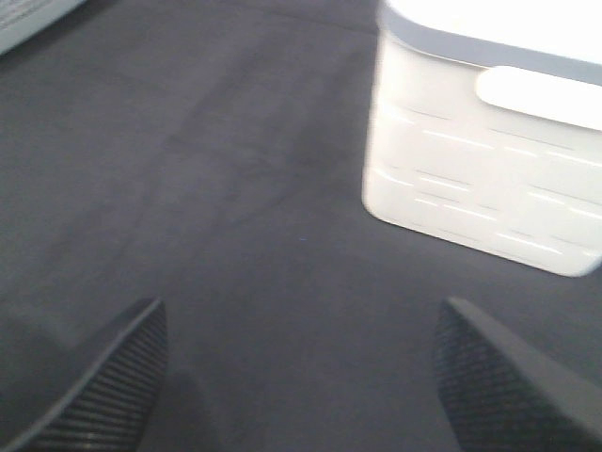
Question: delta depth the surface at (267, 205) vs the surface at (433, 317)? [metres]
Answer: 0.069 m.

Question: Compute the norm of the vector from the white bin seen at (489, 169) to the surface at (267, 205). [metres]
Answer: 0.211 m.

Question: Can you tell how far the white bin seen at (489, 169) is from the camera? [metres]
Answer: 0.342 m.

